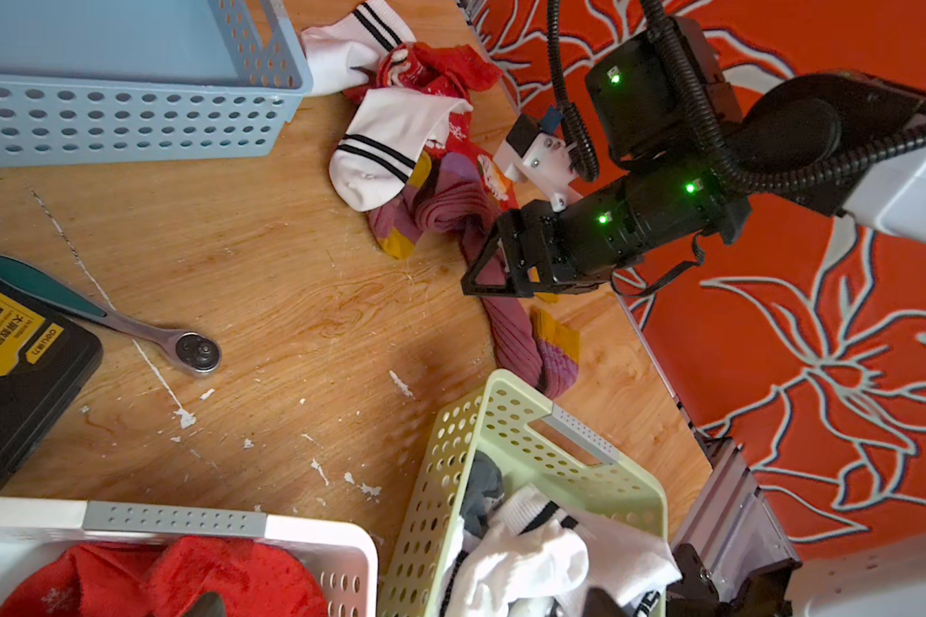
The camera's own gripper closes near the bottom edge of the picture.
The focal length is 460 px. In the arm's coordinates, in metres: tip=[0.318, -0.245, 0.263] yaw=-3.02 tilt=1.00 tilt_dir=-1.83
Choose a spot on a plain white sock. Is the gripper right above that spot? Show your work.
Plain white sock: at (633, 565)
Spot straight below the gripper: (206, 589)
Error right in the image ≈ 0.272 m
Error up in the image ≈ 0.012 m
Image right, in the arm's axes = (cos(yaw), sin(yaw)) = (cos(-3.02), sin(-3.02)) = (-0.993, -0.121)
Image up, in the arm's axes = (-sin(yaw), cos(yaw)) = (0.121, -0.993)
Move = error right * image right + error up * image up = 0.272 * (-0.993, -0.121) + 0.012 * (0.121, -0.993) = (-0.269, -0.045) m
New position = tip + move = (0.318, -0.245) + (-0.269, -0.045) = (0.049, -0.290) m
Distance to move = sqrt((-0.269)^2 + (-0.045)^2) = 0.273 m
Lined up (within 0.02 m)? 0.273 >= 0.02, so no
